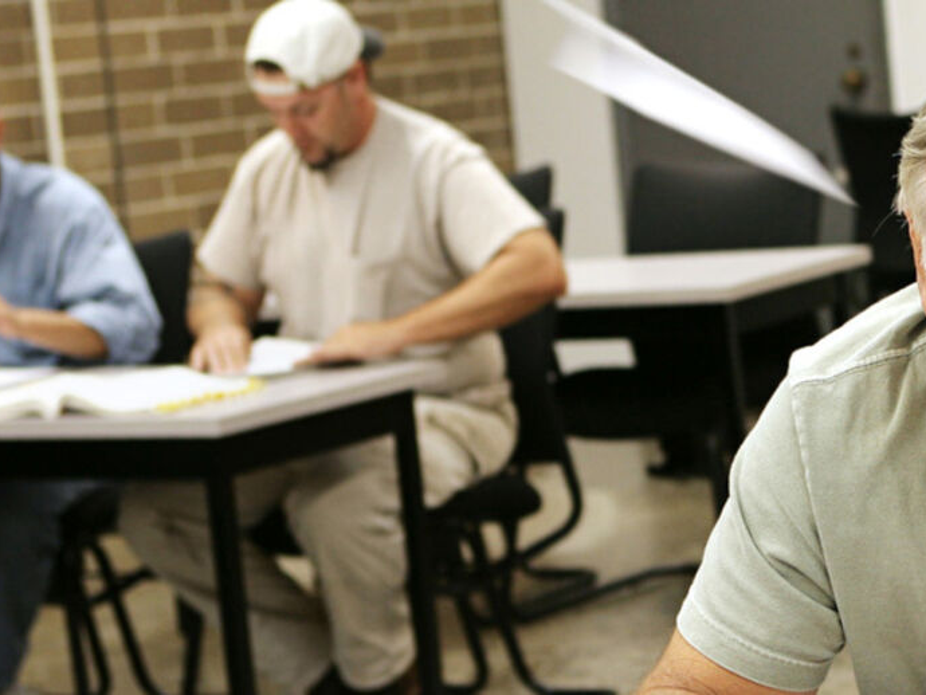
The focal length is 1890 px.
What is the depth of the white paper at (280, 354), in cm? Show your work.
Edge pixels: (249, 351), (315, 351)
Actual span ≈ 11.4 cm
Span in the image = 315 − 249 = 66 px
Depth = focal length × actual span ÷ span in the image = 1890 × 11.4 ÷ 66 = 326.5 cm
